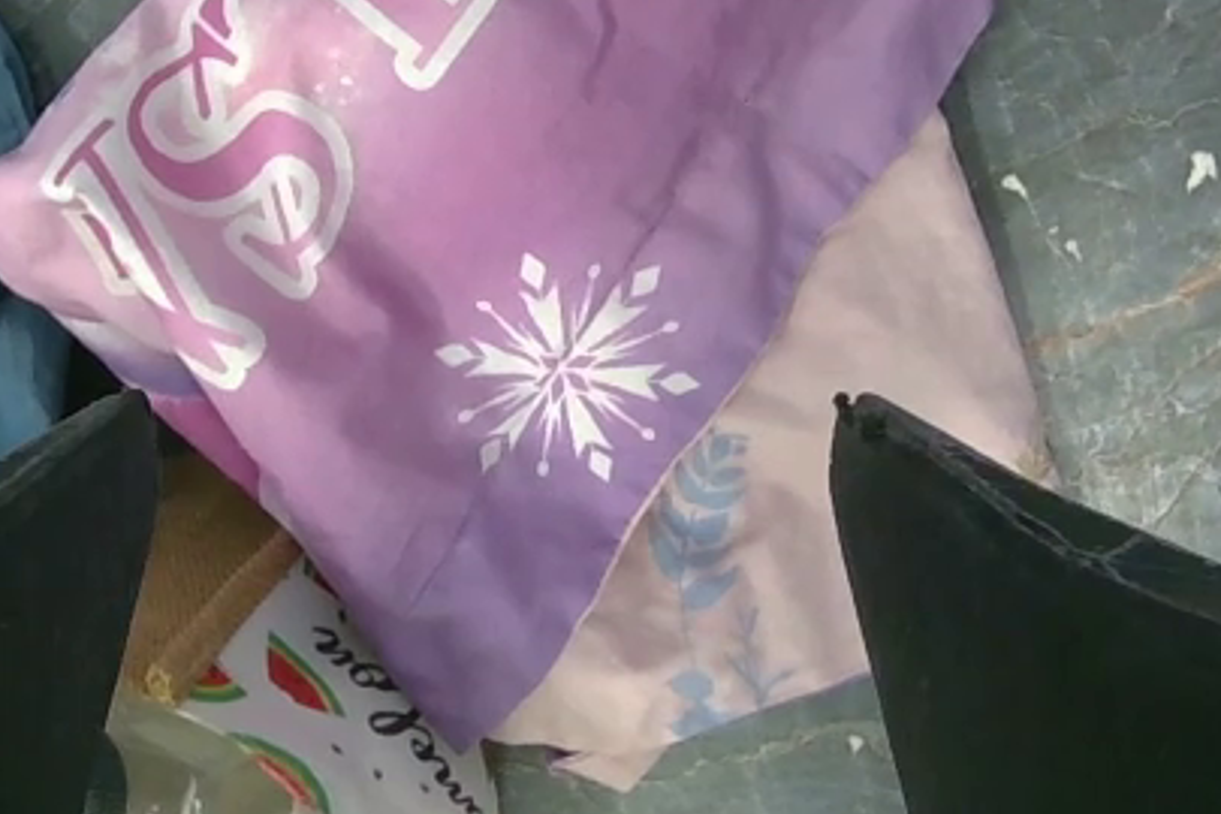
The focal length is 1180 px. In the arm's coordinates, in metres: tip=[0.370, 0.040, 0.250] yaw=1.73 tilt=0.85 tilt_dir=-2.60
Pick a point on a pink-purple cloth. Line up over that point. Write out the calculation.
Pink-purple cloth: at (474, 179)
Spot straight below the gripper: (771, 286)
Error right in the image ≈ -0.072 m
Error up in the image ≈ 0.030 m
Image right, in the arm's axes = (cos(yaw), sin(yaw)) = (cos(1.73), sin(1.73)) = (-0.159, 0.987)
Image up, in the arm's axes = (-sin(yaw), cos(yaw)) = (-0.987, -0.159)
Move = error right × image right + error up × image up = -0.072 × (-0.159, 0.987) + 0.030 × (-0.987, -0.159) = (-0.018, -0.076) m
Target = tip + move = (0.370, 0.040) + (-0.018, -0.076) = (0.352, -0.036) m
Length of the move = √((-0.018)² + (-0.076)²) = 0.078 m
Lined up before the move (within 0.02 m)? 0.078 ≥ 0.02, so no
